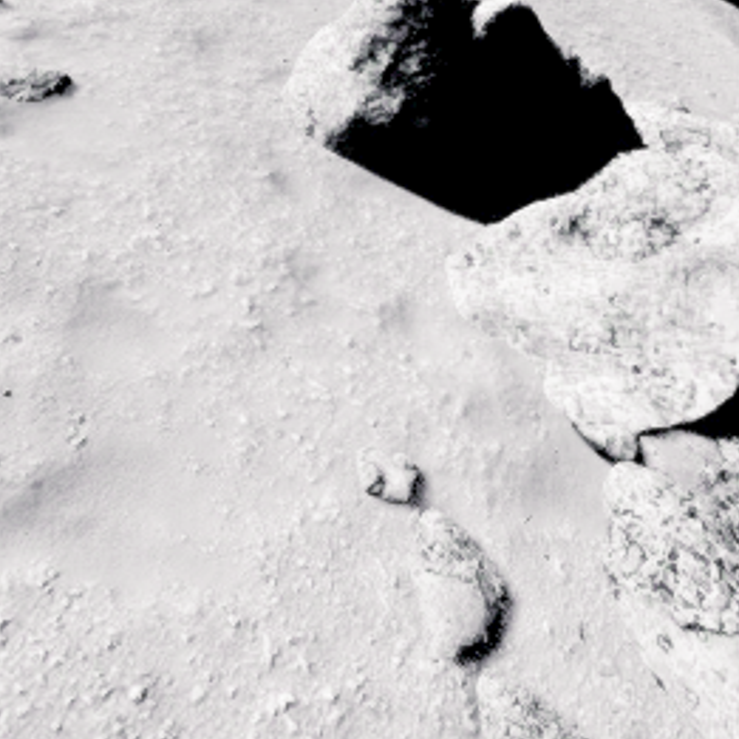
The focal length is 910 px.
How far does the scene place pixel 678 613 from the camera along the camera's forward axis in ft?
24.9

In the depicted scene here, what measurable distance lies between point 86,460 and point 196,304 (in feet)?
6.34

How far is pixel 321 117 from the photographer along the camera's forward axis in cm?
1059

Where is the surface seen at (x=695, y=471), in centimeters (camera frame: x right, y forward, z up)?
(303, 884, -84)

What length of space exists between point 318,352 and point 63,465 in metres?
2.56

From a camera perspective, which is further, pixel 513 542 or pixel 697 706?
pixel 513 542

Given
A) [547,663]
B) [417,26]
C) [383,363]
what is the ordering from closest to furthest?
[547,663], [383,363], [417,26]

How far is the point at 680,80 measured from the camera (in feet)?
61.8

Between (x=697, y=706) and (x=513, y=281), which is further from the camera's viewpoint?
(x=513, y=281)

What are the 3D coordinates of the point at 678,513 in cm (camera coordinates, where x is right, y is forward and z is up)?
(260, 809, -111)

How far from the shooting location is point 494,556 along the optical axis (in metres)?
7.58

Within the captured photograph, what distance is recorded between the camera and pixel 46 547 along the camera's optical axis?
241 inches

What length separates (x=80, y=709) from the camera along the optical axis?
5.63 m

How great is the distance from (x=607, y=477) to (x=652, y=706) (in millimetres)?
1938

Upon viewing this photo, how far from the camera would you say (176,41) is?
10.9 metres

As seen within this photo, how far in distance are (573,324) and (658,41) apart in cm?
1409

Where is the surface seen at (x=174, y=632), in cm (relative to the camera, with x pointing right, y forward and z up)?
(-123, 612, -156)

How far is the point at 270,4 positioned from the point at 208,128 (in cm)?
396

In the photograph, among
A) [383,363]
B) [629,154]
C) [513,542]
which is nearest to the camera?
[513,542]

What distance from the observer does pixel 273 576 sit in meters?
6.66

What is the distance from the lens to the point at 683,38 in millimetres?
21937

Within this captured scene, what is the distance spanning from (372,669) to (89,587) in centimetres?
194

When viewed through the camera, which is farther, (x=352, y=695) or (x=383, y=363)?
(x=383, y=363)
